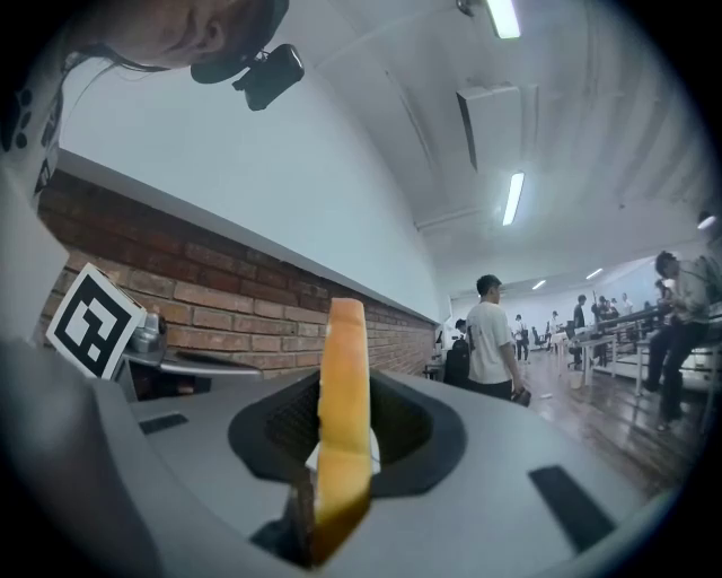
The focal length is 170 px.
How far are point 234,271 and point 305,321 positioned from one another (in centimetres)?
32.0

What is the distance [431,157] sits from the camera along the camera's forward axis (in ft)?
5.290

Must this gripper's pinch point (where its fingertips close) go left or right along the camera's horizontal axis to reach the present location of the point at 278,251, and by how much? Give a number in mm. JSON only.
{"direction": "left", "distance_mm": 242}

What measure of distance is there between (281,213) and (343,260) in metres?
0.313

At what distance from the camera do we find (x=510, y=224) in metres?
2.127

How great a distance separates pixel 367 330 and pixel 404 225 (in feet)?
4.123

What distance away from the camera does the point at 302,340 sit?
0.628 meters

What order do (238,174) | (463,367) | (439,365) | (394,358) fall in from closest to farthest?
1. (238,174)
2. (394,358)
3. (463,367)
4. (439,365)

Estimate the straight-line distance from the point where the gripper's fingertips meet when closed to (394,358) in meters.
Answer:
1.339

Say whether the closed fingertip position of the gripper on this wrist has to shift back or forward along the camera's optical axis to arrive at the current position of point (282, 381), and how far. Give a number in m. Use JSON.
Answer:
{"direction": "back", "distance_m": 0.025}

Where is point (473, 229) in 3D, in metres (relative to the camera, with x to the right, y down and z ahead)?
(2.073, -1.056, 2.649)

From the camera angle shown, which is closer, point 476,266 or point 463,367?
point 463,367

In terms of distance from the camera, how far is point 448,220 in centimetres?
222.7

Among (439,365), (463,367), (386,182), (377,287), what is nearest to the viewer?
(377,287)

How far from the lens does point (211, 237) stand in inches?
15.41

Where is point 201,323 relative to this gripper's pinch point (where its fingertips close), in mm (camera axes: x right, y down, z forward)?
(-404, 39, 243)

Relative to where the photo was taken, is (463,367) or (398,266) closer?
(398,266)

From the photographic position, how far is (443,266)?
10.947 feet

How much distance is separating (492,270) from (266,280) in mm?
3710

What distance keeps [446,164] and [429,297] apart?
174.0cm

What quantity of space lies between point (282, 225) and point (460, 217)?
2607 mm

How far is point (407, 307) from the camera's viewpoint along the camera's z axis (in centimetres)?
136.5

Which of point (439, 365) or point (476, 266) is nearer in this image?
point (439, 365)

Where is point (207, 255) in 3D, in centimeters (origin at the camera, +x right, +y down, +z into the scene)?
(-42.2, -9.1, 38.0)

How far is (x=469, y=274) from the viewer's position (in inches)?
120.28

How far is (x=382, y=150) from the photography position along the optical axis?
1590 millimetres

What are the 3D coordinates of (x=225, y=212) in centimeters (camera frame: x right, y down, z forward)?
(-31.8, -18.0, 32.7)
